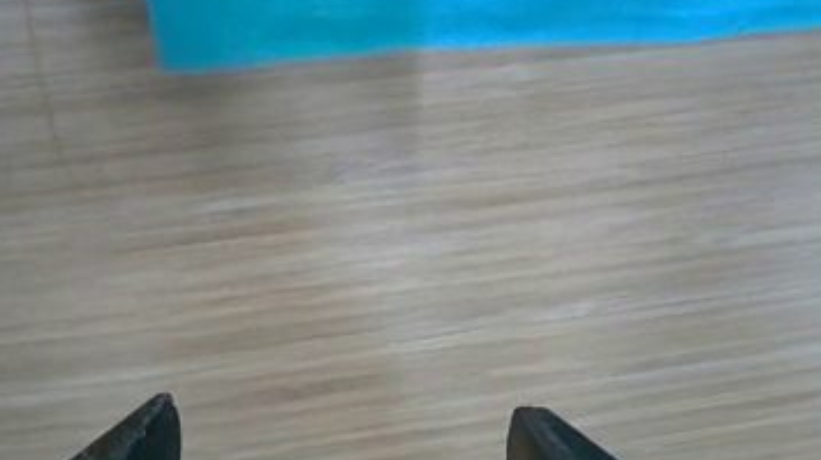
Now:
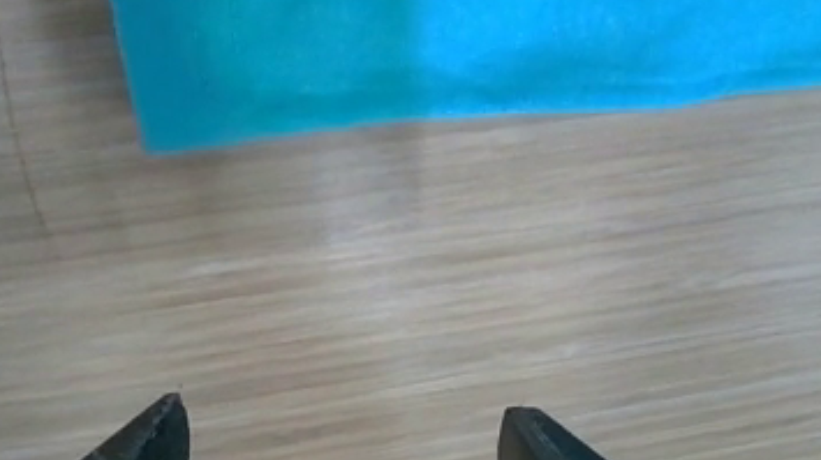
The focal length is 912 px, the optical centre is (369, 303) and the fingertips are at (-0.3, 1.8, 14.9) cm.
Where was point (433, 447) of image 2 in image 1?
[444, 409]
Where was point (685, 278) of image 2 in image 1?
[700, 233]
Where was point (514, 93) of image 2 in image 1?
[528, 22]
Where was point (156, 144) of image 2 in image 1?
[174, 62]
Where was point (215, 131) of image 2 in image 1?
[232, 52]
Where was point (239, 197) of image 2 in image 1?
[252, 129]
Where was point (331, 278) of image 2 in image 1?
[344, 220]
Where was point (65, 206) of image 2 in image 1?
[82, 133]
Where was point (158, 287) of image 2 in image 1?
[172, 223]
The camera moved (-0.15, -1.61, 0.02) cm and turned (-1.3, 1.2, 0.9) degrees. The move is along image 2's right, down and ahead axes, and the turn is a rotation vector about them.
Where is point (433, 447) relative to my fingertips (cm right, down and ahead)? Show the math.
Match in image 1: (444, 409)
Lens distortion: small
Without the rotation = (444, 409) rotated by (1.3, -1.2, -0.9) degrees = (426, 387)
Parallax in y = 387 - 447 = -60 px
Pixels from centre = 387 - 303 = 84 px
Depth = (focal length * move down - pixels from centre * move ahead) / parallax = (912 * (-1.61) - 84 * 0.02) / (-60) = (-1468.32 - 1.68) / (-60) = -1470 / (-60) = 24.5 cm
Right of the camera = (x - centre x) * depth / focal length = (433 - 369) * 24.5 / 912 = 1.7 cm
Down from the camera = (y - centre y) * depth / focal length = (447 - 303) * 24.5 / 912 = 3.9 cm
Offset = (right, down, depth) - fingertips = (1.7, 3.9, 24.5) - (-0.3, 1.8, 14.9) = (2.0, 2.1, 9.6) cm
Between the fingers? no
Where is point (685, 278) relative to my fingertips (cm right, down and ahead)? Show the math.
Match in image 1: (700, 233)
Lens distortion: small
Without the rotation = (700, 233) rotated by (1.3, -1.2, -0.9) degrees = (678, 208)
Parallax in y = 208 - 278 = -70 px
Pixels from centre = 208 - 303 = -95 px
Depth = (focal length * move down - pixels from centre * move ahead) / parallax = (912 * (-1.61) - (-95) * 0.02) / (-70) = (-1468.32 - (-1.9)) / (-70) = -1466.42 / (-70) = 20.9 cm
Right of the camera = (x - centre x) * depth / focal length = (685 - 369) * 20.9 / 912 = 7.2 cm
Down from the camera = (y - centre y) * depth / focal length = (278 - 303) * 20.9 / 912 = -0.6 cm
Offset = (right, down, depth) - fingertips = (7.2, -0.6, 20.9) - (-0.3, 1.8, 14.9) = (7.5, -2.4, 6.0) cm
Between the fingers? no
